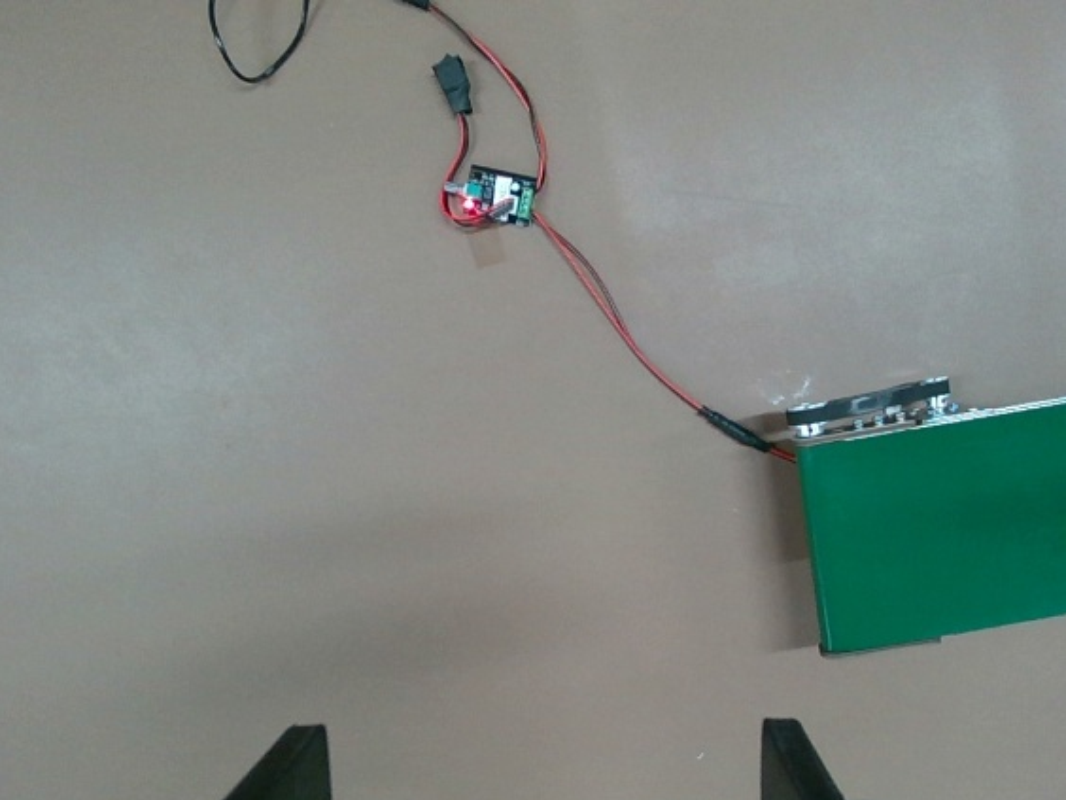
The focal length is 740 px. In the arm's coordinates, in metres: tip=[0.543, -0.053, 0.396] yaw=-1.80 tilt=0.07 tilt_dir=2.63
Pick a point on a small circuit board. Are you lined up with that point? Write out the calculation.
Small circuit board: at (503, 193)
Where the gripper would land: (593, 461)
Gap right in the picture ~ -0.060 m
Gap up in the picture ~ 0.197 m
Picture right, in the arm's axes = (cos(yaw), sin(yaw)) = (cos(-1.80), sin(-1.80)) = (-0.227, -0.974)
Picture up, in the arm's axes = (-sin(yaw), cos(yaw)) = (0.974, -0.227)
Move = gap right * picture right + gap up * picture up = -0.060 * (-0.227, -0.974) + 0.197 * (0.974, -0.227) = (0.205, 0.014) m
Goal = tip + move = (0.543, -0.053) + (0.205, 0.014) = (0.748, -0.039) m
Distance to move = sqrt(0.205**2 + 0.014**2) = 0.205 m
Lined up (within 0.02 m)? 0.205 >= 0.02, so no
